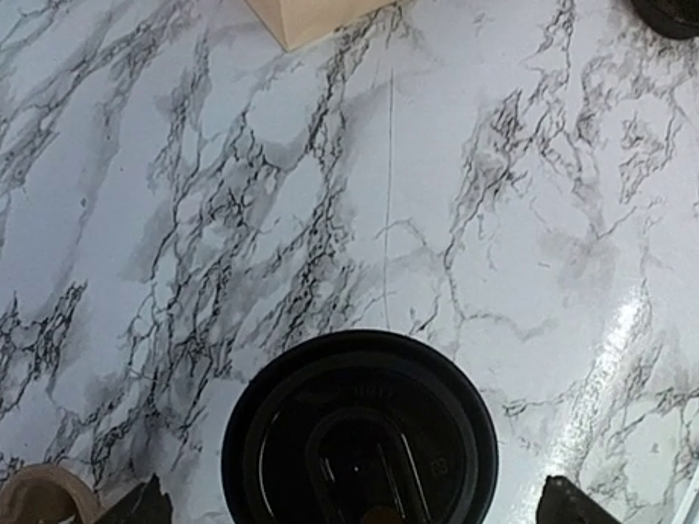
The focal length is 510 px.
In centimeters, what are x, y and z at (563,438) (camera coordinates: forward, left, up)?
(25.6, -11.8, -9.8)

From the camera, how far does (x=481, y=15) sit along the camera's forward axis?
336 mm

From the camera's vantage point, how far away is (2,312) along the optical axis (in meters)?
0.286

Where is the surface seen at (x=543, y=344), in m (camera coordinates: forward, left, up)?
(0.271, -0.109, -0.047)

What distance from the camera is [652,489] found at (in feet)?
0.798

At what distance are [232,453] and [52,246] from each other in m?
0.228

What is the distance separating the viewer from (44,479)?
21.5 centimetres

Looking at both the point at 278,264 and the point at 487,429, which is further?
the point at 278,264

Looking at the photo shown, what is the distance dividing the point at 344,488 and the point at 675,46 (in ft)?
1.320

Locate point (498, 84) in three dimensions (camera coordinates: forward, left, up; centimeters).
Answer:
(31.9, -10.0, 11.9)

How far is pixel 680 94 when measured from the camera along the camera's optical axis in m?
0.315

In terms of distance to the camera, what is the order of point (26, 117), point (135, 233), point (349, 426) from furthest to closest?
point (26, 117) → point (135, 233) → point (349, 426)

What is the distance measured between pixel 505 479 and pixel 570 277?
0.121 metres

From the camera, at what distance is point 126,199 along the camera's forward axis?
11.98 inches

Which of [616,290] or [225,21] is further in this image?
[225,21]

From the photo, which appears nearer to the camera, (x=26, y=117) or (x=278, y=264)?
(x=278, y=264)

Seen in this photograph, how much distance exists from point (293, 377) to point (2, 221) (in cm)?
28.0

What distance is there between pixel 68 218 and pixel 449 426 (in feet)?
0.904

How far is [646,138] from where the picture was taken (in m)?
0.305

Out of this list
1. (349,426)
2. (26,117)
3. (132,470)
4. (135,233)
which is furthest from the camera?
(26,117)

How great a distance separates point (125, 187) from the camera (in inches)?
12.07

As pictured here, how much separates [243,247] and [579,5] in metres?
0.314

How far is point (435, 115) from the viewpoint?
312mm
